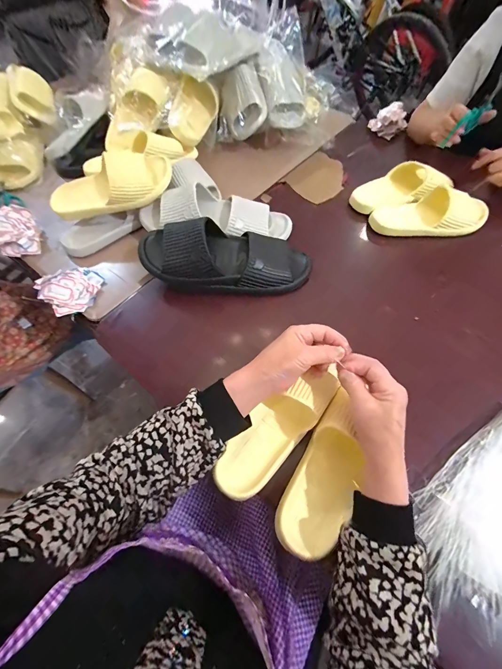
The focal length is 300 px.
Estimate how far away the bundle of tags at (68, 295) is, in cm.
57.5
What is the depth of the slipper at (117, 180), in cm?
61.0
